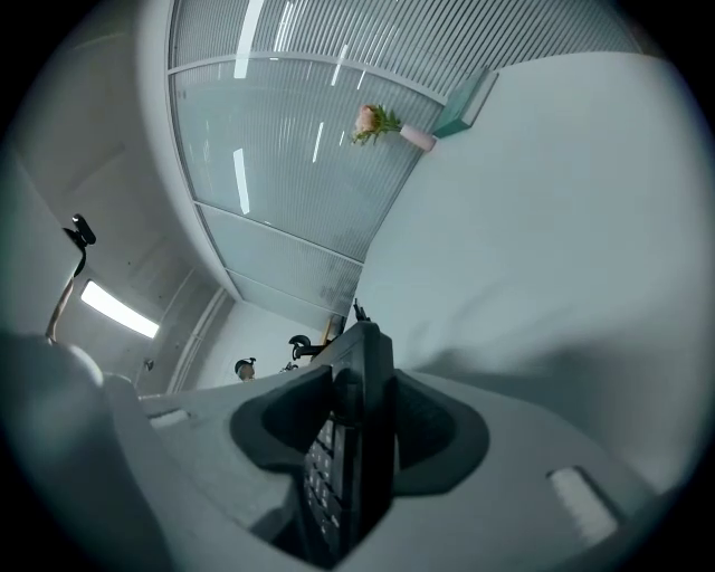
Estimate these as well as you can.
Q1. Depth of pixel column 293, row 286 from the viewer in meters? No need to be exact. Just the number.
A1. 2.0

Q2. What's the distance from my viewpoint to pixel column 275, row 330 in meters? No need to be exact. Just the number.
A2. 2.9

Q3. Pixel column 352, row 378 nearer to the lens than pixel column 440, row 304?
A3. yes

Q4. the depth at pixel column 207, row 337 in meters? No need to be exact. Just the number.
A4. 2.6

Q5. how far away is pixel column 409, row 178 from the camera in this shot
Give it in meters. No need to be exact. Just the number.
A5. 0.7

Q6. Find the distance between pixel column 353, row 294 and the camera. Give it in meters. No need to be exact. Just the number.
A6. 1.8

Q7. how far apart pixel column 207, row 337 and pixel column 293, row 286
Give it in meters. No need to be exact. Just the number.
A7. 2.5

